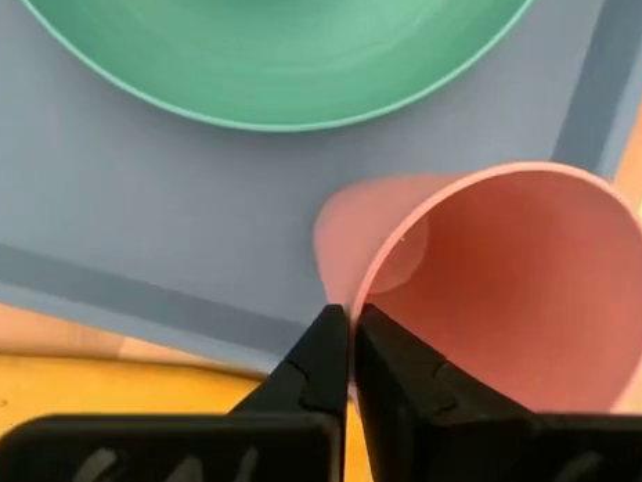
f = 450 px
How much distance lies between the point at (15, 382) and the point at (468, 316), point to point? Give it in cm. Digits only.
20.5

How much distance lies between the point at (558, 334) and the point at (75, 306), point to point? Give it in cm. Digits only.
18.7

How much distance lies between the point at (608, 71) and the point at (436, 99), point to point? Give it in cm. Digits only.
7.7

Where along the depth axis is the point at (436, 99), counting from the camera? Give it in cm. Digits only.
21.8

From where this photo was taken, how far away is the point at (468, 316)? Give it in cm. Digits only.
16.2

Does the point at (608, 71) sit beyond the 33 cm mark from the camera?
No.

